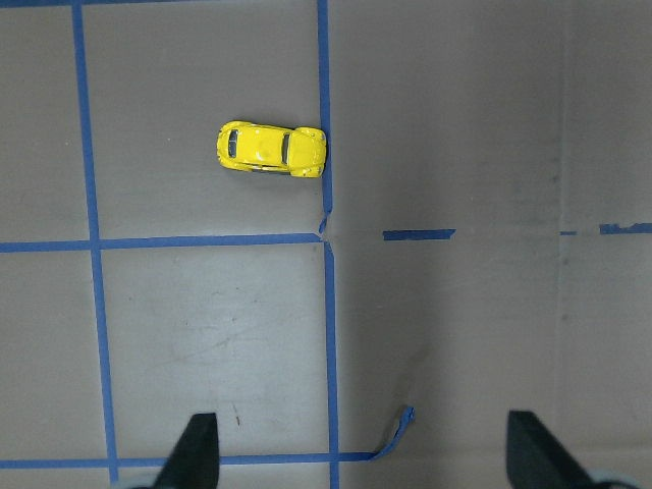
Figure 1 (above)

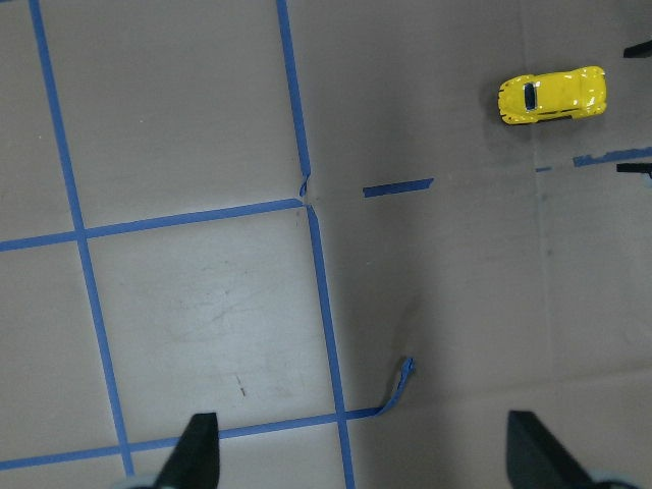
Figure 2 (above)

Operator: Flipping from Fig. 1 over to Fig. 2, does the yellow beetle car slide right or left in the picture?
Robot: right
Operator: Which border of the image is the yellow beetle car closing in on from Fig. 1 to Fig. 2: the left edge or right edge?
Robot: right edge
